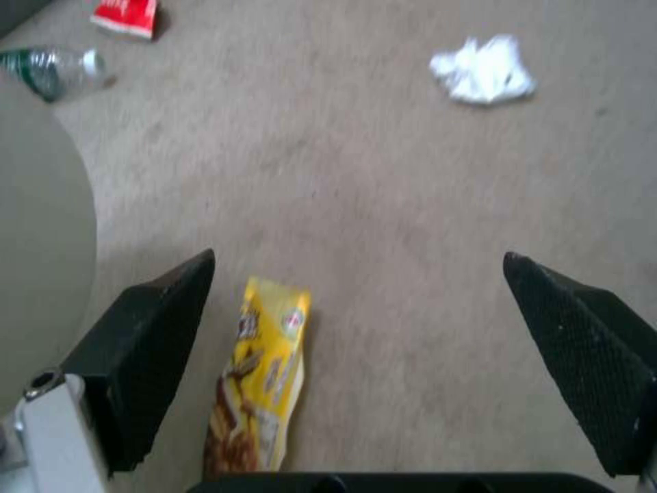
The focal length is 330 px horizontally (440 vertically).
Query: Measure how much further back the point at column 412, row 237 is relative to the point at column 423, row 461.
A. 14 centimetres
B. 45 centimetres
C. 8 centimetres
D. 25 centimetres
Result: A
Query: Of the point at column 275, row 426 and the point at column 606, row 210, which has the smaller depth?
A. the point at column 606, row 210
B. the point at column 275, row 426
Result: B
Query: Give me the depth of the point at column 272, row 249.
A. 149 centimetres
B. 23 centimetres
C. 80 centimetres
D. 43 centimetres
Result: D
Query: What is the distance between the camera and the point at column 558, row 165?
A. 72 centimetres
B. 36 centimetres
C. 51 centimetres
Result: C
